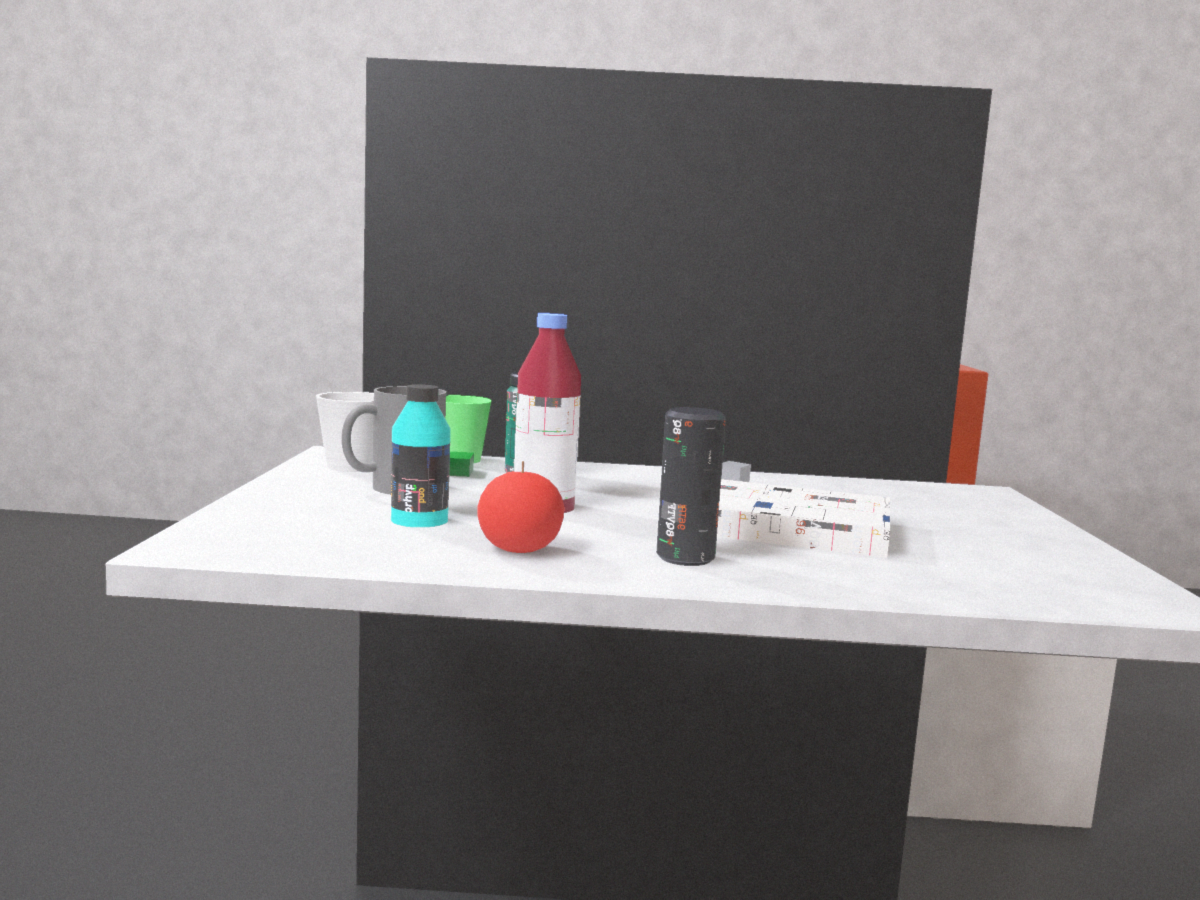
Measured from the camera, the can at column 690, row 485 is 0.87 m away.
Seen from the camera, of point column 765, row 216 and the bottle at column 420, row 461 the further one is point column 765, row 216.
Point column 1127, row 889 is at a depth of 1.88 m.
